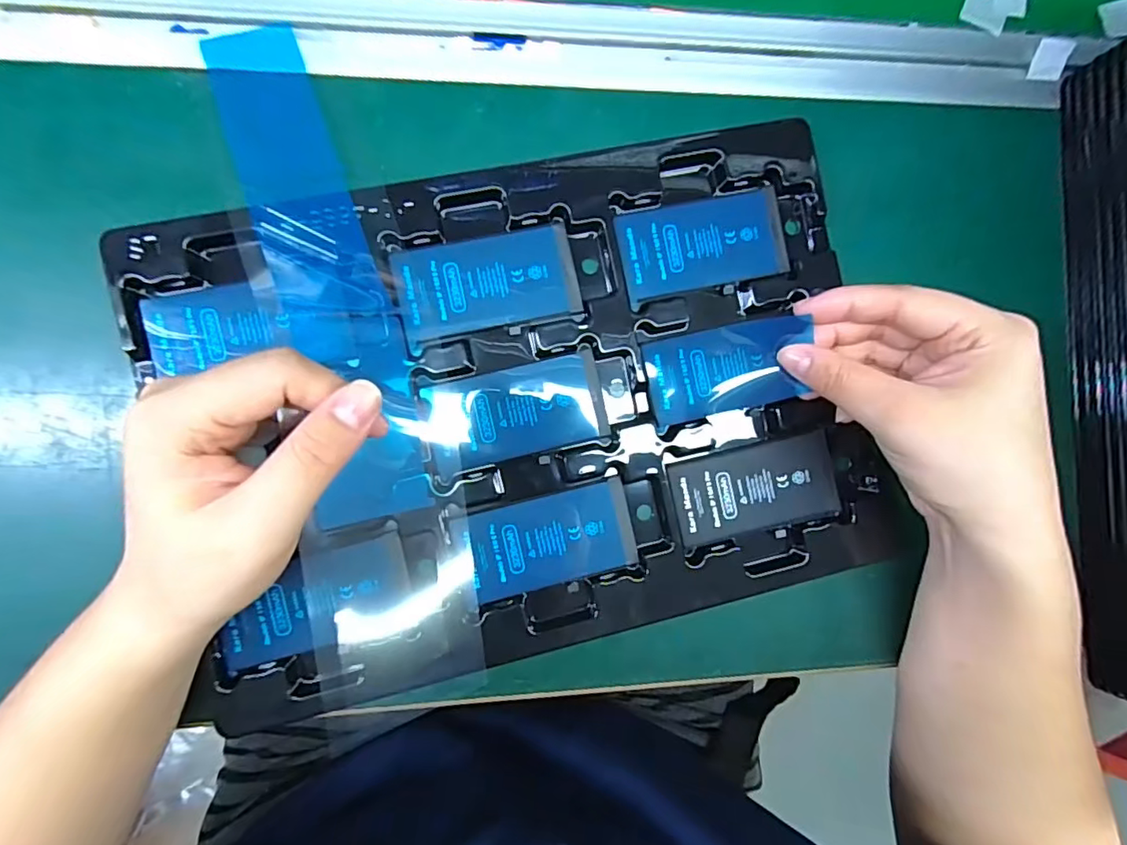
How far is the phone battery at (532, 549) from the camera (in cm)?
26.4
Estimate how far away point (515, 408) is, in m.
0.26
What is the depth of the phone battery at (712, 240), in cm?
27.3
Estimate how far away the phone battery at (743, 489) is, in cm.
27.7
